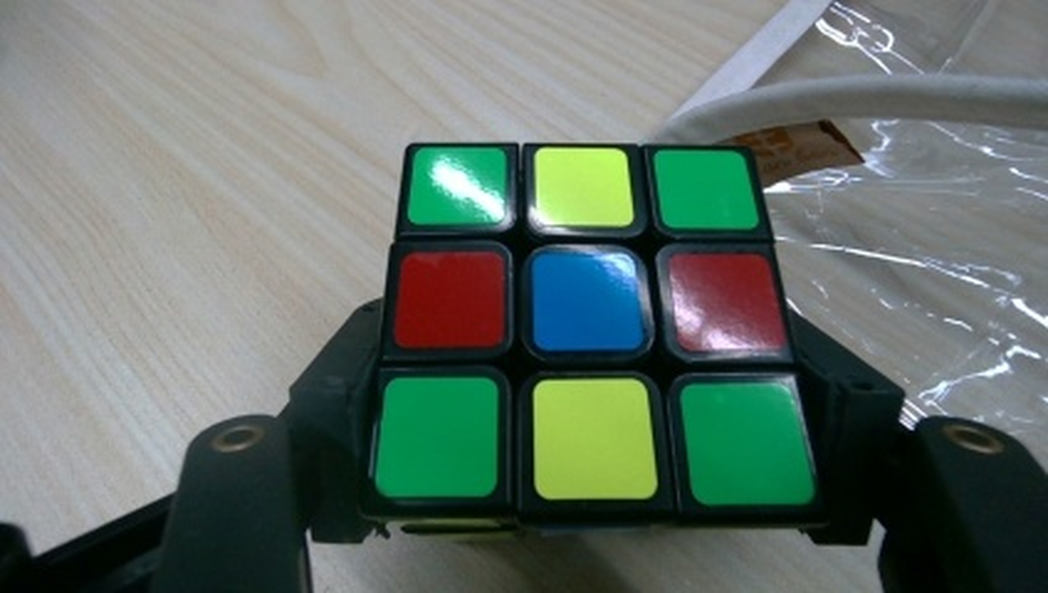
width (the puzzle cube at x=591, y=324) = 2 in
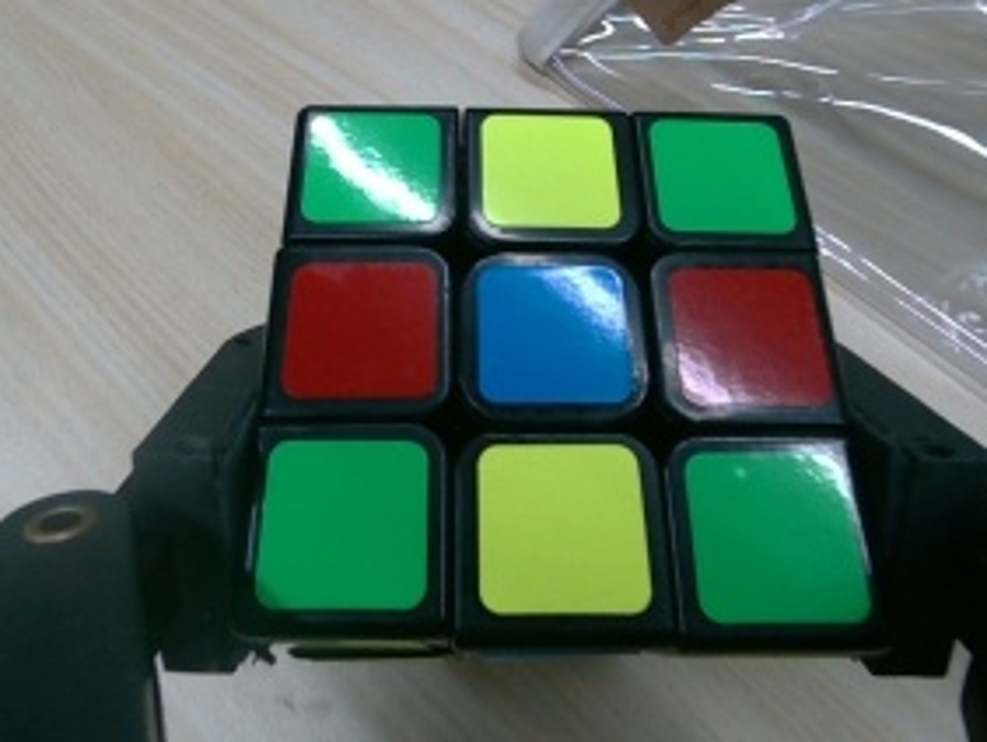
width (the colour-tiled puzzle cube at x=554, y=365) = 2 in
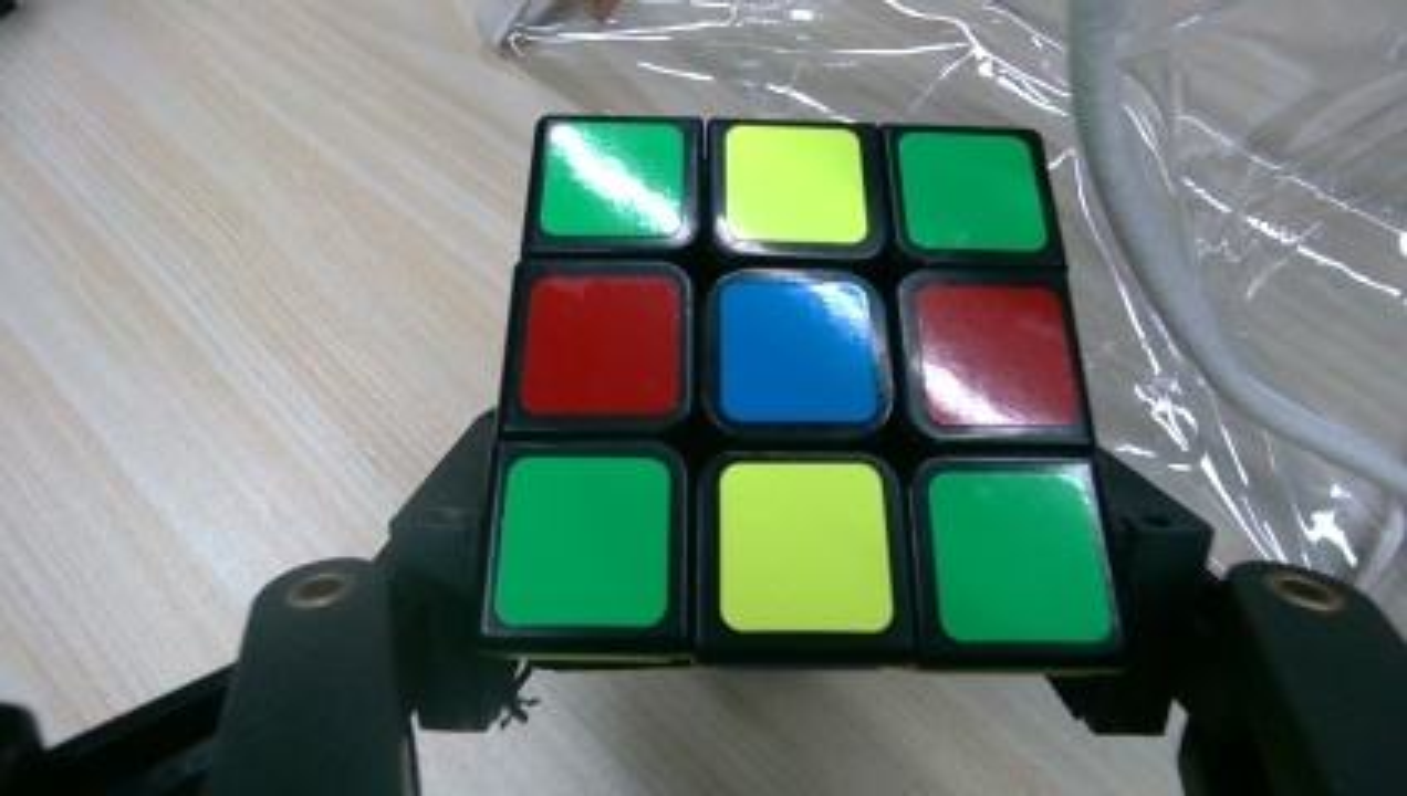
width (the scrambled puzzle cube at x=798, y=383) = 2 in
